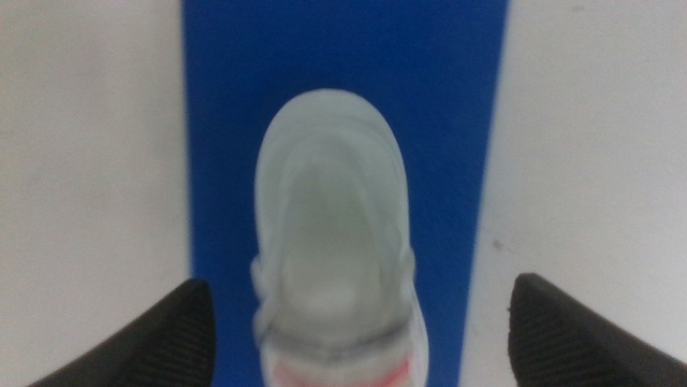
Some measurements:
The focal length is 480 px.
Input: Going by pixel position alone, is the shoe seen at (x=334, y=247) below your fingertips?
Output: No.
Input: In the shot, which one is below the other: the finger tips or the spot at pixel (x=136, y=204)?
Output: The finger tips.
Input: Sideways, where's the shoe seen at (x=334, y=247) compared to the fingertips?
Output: Left by 8 millimeters.
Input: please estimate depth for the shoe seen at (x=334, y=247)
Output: About 158 millimeters.
